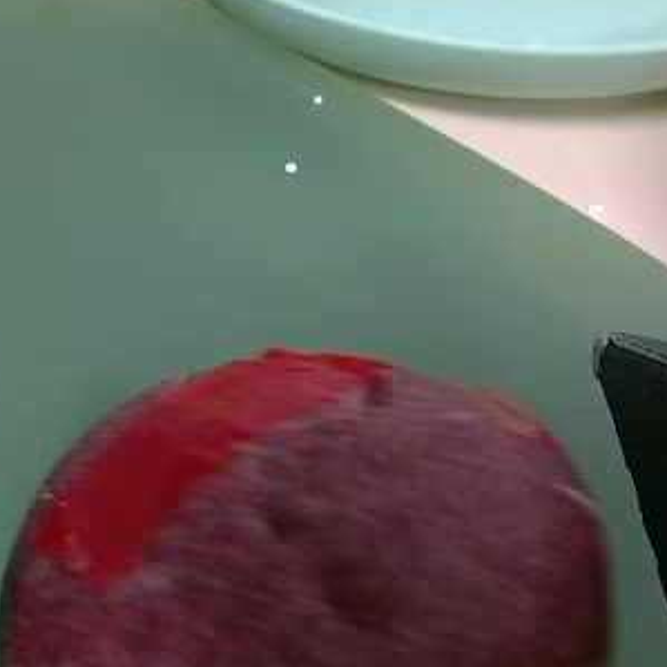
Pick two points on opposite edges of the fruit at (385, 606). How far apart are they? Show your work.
Real span: about 5.7 cm
Edges: (1, 606), (610, 606)
Apparent span = 610 - 1 = 609 px
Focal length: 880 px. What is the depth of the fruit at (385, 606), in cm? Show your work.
Distance = focal length * real span / apparent span = 880 * 5.7 / 609 = 8.2 cm
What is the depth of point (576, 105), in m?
0.193
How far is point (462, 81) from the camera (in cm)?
18.7
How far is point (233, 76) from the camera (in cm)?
20.3
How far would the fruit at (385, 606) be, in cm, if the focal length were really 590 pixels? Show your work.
Distance = focal length * real span / apparent span = 590 * 5.7 / 609 = 5.5 cm
